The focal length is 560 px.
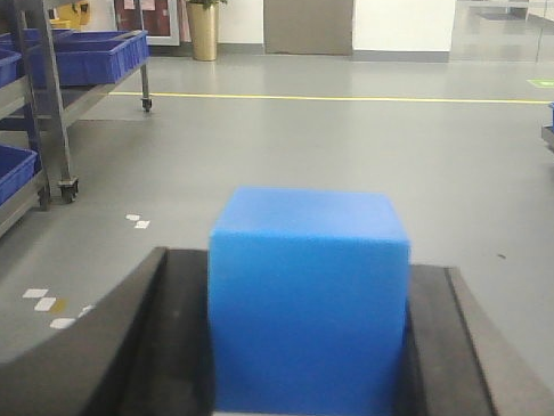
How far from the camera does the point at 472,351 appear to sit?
88 mm

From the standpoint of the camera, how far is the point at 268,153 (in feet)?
9.846

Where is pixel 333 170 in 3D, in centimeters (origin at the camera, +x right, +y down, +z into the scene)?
(28.3, -19.0, 280.2)

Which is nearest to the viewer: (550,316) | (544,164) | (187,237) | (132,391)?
(132,391)

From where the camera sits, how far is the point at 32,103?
2231 mm

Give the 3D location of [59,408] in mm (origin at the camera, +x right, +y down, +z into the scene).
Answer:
(-25, 23, 68)

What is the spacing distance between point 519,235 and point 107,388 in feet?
7.677

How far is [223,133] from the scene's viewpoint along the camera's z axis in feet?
10.801

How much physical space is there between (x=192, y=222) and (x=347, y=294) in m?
2.244

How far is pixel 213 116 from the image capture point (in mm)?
3593

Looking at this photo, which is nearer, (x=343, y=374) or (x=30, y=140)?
(x=343, y=374)

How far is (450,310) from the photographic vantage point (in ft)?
0.319

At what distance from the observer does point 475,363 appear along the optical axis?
0.279 ft

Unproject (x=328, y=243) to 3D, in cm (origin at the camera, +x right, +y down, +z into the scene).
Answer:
(0.8, 0.5, 8.8)

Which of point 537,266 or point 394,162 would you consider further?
point 394,162

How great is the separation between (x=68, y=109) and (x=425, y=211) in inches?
63.94

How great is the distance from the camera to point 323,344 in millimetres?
95

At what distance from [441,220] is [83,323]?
7.644 feet

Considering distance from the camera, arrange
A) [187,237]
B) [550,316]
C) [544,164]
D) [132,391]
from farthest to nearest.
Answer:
[544,164] > [187,237] > [550,316] > [132,391]

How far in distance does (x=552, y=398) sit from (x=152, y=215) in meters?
2.350

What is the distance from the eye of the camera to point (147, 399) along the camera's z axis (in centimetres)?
8.2

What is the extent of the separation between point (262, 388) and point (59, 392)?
3.8cm
